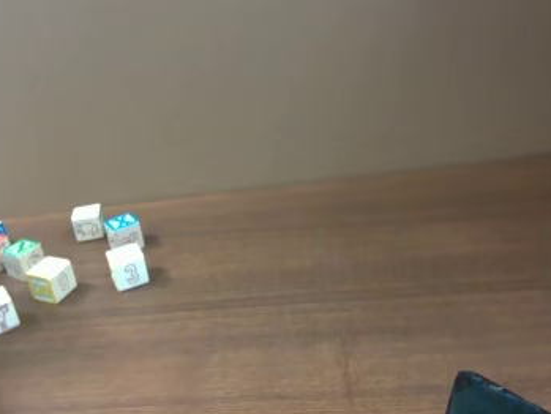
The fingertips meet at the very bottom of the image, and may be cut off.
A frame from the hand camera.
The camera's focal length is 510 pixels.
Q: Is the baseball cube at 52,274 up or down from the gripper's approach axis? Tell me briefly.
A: Go down.
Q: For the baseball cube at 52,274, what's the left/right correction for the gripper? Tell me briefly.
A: 135 mm left.
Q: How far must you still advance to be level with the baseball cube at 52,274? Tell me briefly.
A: About 323 mm.
